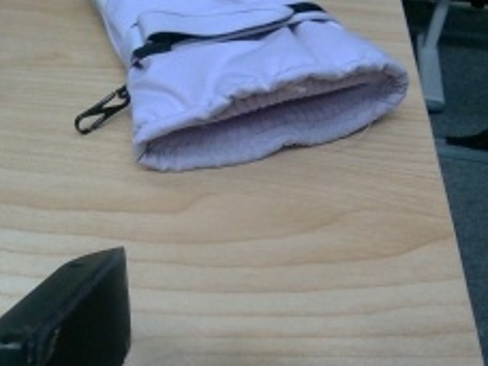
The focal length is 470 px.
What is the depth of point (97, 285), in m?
0.081
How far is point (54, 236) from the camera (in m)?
0.159
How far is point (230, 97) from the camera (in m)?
0.172
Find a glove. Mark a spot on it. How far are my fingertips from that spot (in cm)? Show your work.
Where the fingertips would meet: pixel (301, 281), depth ≈ 11.2 cm
Glove: pixel (253, 78), depth ≈ 17.7 cm
Forward = object depth - fingertip depth = 17.7 - 11.2 = 6.5 cm
Right of the fingertips ≈ -1.3 cm
Down from the fingertips ≈ -7.4 cm
Total distance = sqrt(forward^2 + right^2 + down^2) = sqrt(6.5^2 + (-1.3)^2 + (-7.4)^2) = 9.9 cm
